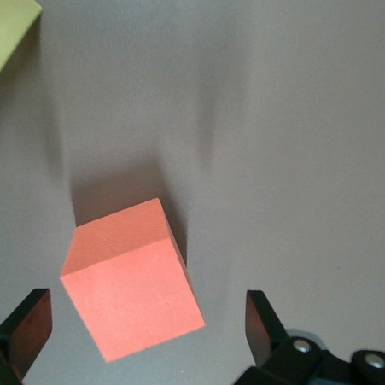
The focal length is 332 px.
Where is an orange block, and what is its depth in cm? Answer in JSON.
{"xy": [134, 282], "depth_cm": 17.2}
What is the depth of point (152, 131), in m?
0.208
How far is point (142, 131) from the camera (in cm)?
20.7
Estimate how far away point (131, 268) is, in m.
0.170
